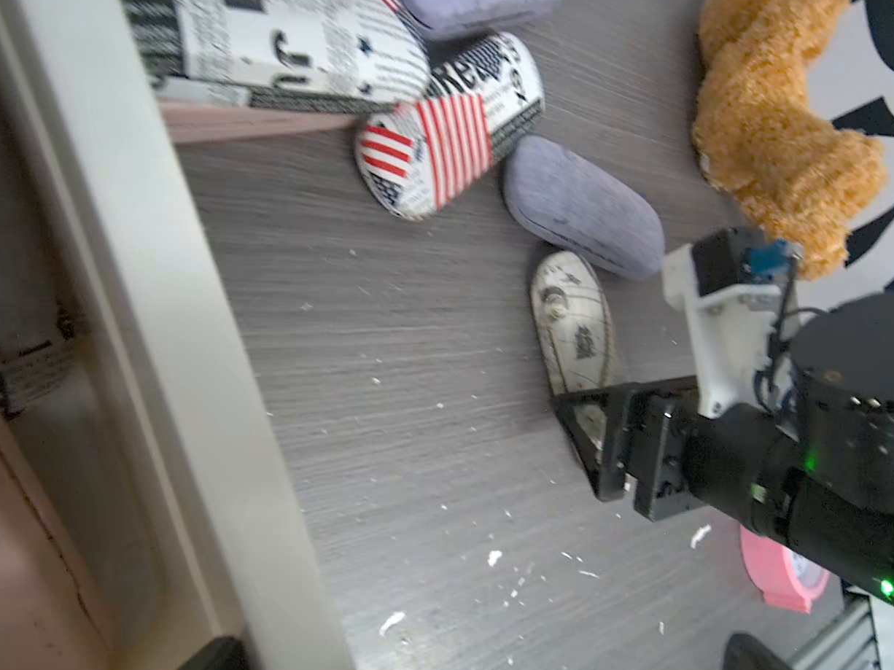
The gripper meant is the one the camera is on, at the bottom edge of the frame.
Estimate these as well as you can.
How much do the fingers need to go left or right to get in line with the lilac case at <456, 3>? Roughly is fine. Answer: 1cm left.
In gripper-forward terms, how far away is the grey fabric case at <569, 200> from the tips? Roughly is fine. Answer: 31cm.
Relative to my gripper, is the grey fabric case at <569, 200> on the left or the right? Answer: Right.
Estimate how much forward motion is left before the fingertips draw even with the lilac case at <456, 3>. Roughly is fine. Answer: 33cm.
